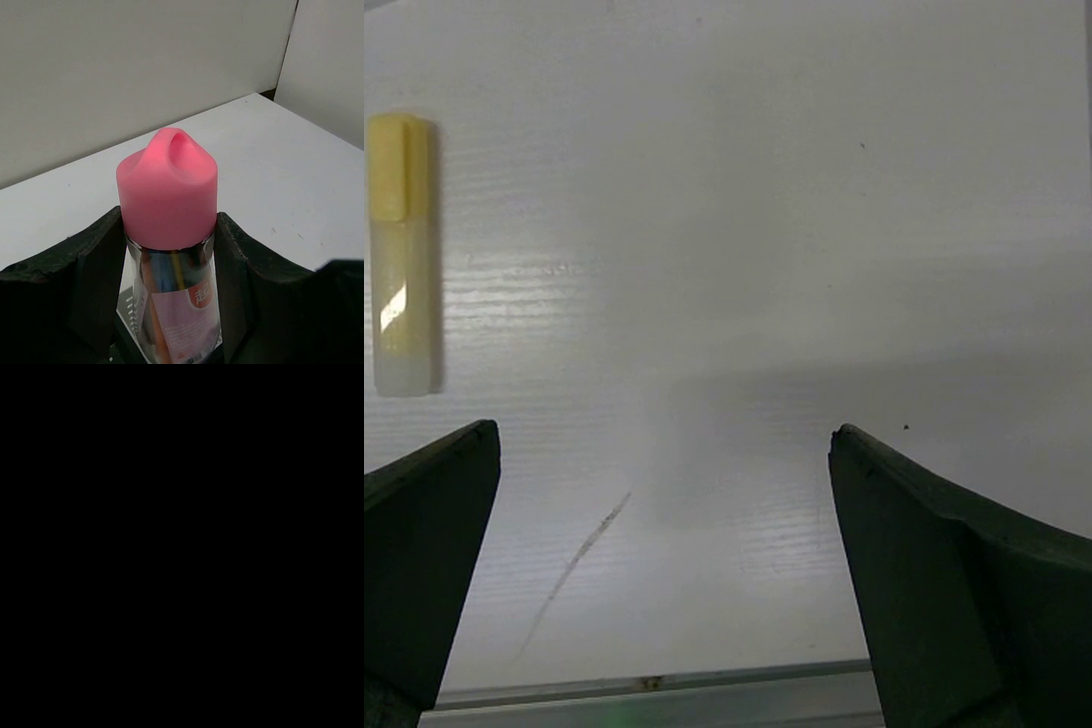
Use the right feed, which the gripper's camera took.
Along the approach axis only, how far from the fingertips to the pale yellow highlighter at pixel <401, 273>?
approximately 4.1 in
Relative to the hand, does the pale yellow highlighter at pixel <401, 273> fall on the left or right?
left
